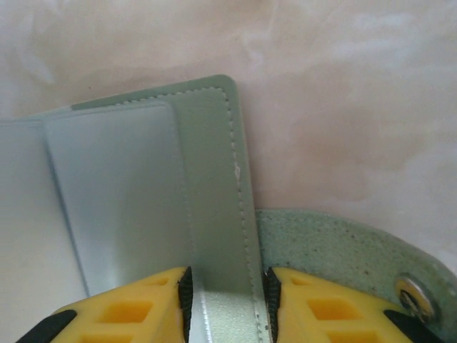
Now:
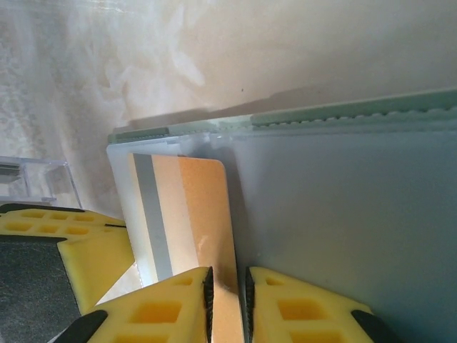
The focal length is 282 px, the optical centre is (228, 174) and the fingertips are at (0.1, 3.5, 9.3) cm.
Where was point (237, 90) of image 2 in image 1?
[85, 88]
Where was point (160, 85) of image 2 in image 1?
[5, 82]
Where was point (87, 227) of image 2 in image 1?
out of view
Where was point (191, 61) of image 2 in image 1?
[42, 62]
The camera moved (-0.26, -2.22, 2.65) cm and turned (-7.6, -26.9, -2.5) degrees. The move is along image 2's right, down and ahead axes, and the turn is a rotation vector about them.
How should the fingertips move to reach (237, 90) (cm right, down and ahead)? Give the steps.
In image 1: (85, 88)
Lens distortion: small
With the camera's turn undone = (85, 88) rotated by (7.6, 26.9, 2.5) degrees = (229, 54)
Disparity in y = 54 - 90 = -36 px
Pixels from centre = 54 - 174 = -120 px
Depth = (focal length * move down - pixels from centre * move ahead) / disparity = (282 * (-2.22) - (-120) * 2.65) / (-36) = (-626.04 - (-318)) / (-36) = -308.04 / (-36) = 8.6 cm
Right of the camera = (x - centre x) * depth / focal length = (237 - 228) * 8.6 / 282 = 0.3 cm
Down from the camera = (y - centre y) * depth / focal length = (90 - 174) * 8.6 / 282 = -2.6 cm
Offset = (right, down, depth) - fingertips = (0.3, -2.6, 8.6) - (0.1, 3.5, 9.3) = (0.2, -6.1, -0.7) cm
Would the fingertips close on that exact spot? no
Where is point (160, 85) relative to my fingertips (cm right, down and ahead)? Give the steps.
In image 1: (5, 82)
Lens distortion: small
With the camera's turn undone = (5, 82) rotated by (7.6, 26.9, 2.5) degrees = (170, 56)
Disparity in y = 56 - 85 = -29 px
Pixels from centre = 56 - 174 = -118 px
Depth = (focal length * move down - pixels from centre * move ahead) / disparity = (282 * (-2.22) - (-118) * 2.65) / (-29) = (-626.04 - (-312.7)) / (-29) = -313.34 / (-29) = 10.8 cm
Right of the camera = (x - centre x) * depth / focal length = (160 - 228) * 10.8 / 282 = -2.6 cm
Down from the camera = (y - centre y) * depth / focal length = (85 - 174) * 10.8 / 282 = -3.4 cm
Offset = (right, down, depth) - fingertips = (-2.6, -3.4, 10.8) - (0.1, 3.5, 9.3) = (-2.7, -6.9, 1.5) cm
Would the fingertips close on that exact spot? no
